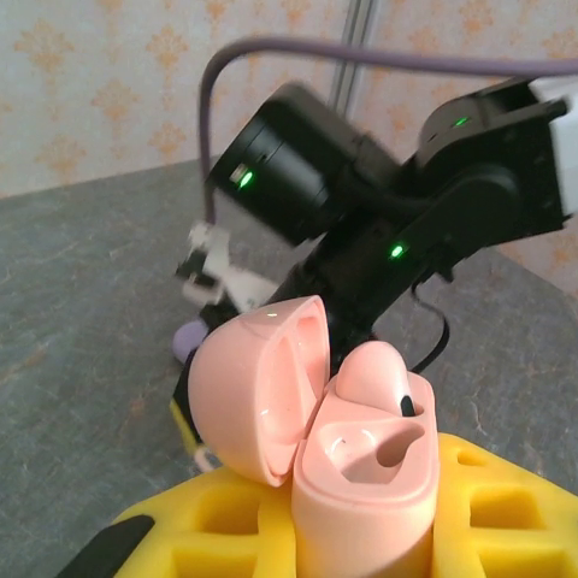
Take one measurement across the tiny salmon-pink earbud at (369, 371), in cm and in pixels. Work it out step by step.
Real span ≈ 1.2 cm
Opposite edges: (342, 364), (408, 383)
Apparent span = √((408 − 342)² + (383 − 364)²) = 69 px
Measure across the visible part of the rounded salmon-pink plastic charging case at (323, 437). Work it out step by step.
Real span ≈ 3.5 cm
Opposite edges: (203, 440), (436, 435)
Apparent span = √((436 − 203)² + (440 − 435)²) = 233 px
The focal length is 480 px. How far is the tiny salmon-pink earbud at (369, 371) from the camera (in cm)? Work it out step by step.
Depth = focal length × real span ÷ apparent span = 480 × 1.2 ÷ 69 = 8.3 cm
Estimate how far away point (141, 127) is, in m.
0.64
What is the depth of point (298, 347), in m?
0.08
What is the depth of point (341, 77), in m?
0.85
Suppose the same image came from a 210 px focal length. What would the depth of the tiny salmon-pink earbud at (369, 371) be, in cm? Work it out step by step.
Depth = focal length × real span ÷ apparent span = 210 × 1.2 ÷ 69 = 3.7 cm
